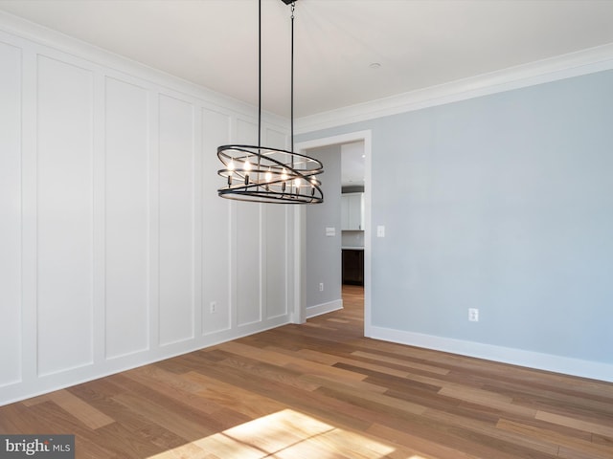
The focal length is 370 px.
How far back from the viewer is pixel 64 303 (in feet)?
9.49

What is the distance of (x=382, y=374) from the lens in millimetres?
3184

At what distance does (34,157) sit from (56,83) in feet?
2.00

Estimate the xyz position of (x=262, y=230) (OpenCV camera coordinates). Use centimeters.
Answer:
(-55, 2, 468)

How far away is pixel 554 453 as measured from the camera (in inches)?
79.7

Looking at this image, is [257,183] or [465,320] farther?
[465,320]

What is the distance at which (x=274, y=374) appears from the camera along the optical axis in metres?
3.19

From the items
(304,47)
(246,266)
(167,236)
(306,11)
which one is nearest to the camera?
(306,11)

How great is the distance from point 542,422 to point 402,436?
0.95 meters

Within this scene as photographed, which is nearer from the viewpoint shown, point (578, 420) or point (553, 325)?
point (578, 420)

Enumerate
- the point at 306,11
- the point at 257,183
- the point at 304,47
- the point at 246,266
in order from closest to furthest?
the point at 257,183, the point at 306,11, the point at 304,47, the point at 246,266

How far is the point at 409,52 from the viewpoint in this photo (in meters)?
3.12

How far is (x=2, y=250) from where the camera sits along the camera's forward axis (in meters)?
2.60

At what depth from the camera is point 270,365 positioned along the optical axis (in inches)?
134

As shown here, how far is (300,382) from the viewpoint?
3.00 meters

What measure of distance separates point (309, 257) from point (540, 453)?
386 centimetres

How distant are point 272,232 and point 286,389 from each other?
2302mm

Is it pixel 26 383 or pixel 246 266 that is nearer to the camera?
pixel 26 383

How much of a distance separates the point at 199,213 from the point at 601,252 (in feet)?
12.0

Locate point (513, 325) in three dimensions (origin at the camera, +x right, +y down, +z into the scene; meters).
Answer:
(1.92, 0.89, 3.45)

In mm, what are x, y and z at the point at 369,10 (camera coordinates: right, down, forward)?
(427, -1489, 2543)

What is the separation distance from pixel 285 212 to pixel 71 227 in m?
2.63

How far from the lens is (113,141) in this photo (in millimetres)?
3217
